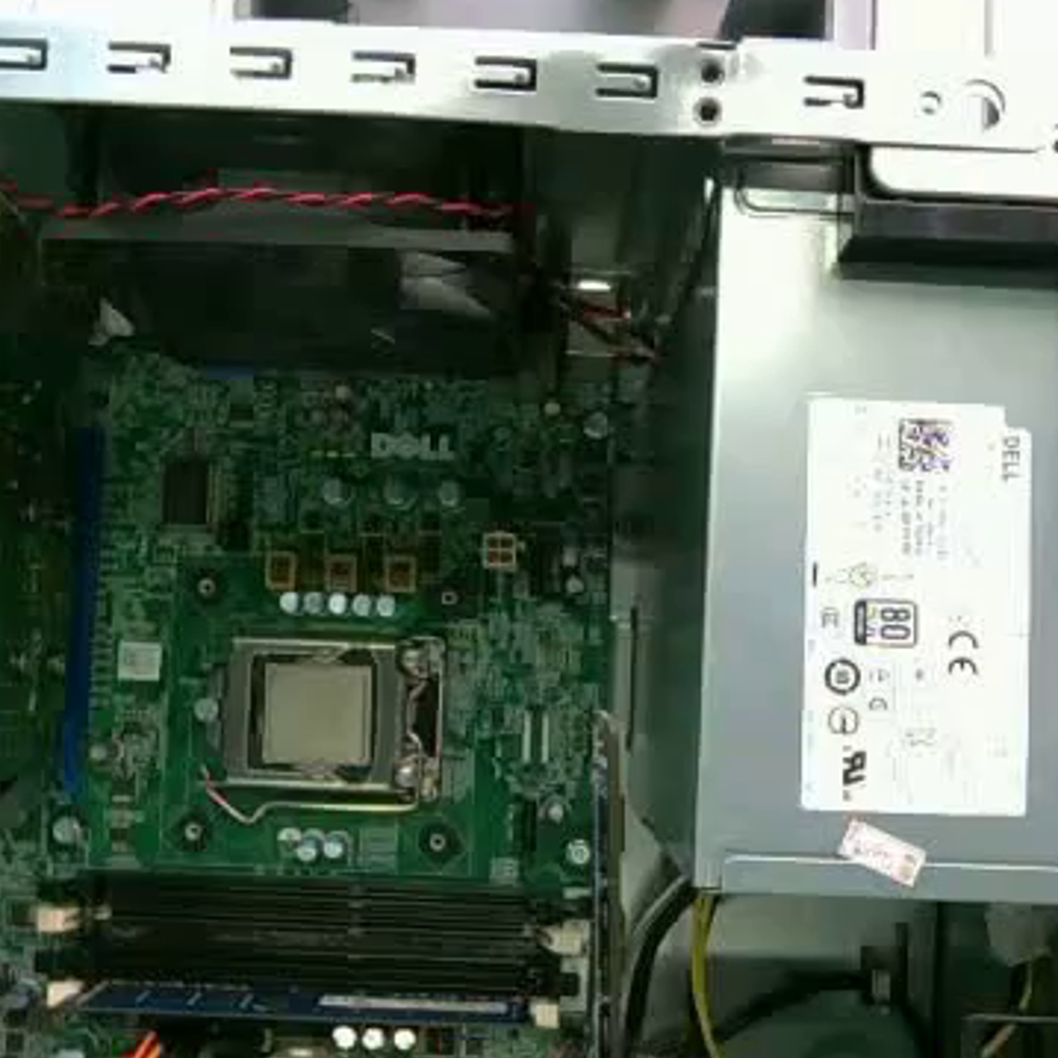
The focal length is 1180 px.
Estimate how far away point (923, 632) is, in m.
0.220
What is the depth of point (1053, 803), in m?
0.218
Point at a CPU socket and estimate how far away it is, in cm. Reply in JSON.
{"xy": [322, 717], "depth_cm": 35.4}
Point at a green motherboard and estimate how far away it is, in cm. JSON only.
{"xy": [290, 614], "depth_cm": 35.8}
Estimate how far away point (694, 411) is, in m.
0.250
